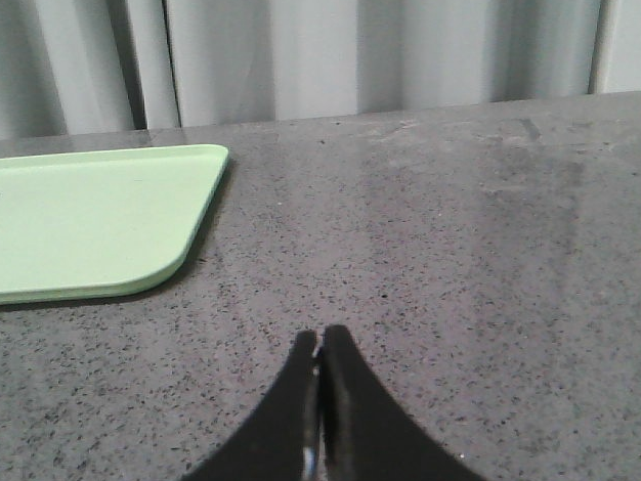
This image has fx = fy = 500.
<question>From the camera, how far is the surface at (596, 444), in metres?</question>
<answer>0.188 m</answer>
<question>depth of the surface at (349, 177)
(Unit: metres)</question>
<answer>0.446 m</answer>
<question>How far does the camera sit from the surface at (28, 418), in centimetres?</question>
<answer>21.9 cm</answer>
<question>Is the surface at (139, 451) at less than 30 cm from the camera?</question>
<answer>yep</answer>
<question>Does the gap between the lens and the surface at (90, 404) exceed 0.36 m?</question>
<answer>nope</answer>
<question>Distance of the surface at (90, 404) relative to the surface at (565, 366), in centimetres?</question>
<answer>20.8 cm</answer>
